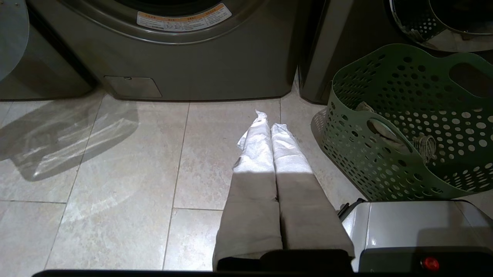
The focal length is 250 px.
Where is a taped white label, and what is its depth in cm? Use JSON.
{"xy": [213, 16], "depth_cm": 59.6}
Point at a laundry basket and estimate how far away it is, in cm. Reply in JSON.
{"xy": [396, 79], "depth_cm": 69.8}
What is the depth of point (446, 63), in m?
0.583
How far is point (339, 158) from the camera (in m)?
0.744
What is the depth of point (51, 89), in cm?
85.4
